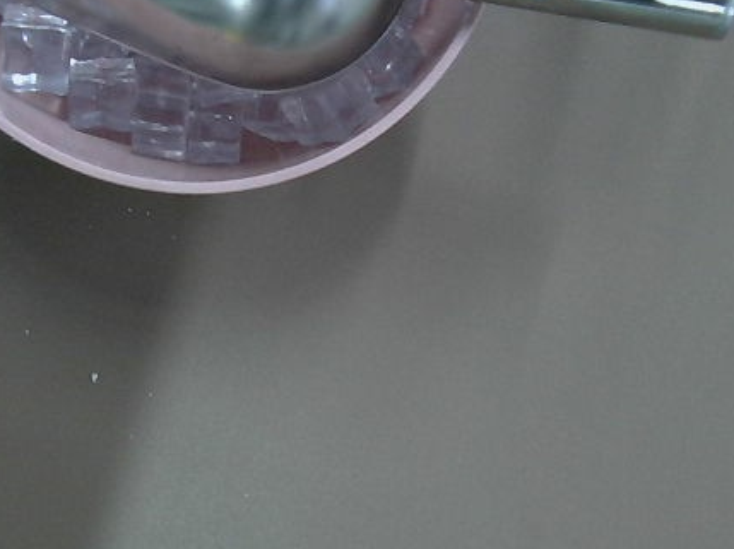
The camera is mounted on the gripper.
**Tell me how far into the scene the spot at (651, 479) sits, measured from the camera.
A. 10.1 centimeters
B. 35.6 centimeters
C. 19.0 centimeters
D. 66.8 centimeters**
B

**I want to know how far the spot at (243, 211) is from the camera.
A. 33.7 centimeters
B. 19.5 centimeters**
A

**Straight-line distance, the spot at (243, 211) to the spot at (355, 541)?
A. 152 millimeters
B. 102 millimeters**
A

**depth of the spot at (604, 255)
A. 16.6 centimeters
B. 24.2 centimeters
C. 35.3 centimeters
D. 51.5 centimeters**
C

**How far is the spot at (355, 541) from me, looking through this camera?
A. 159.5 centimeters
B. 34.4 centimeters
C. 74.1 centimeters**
B

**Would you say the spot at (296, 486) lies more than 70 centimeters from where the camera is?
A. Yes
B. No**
B

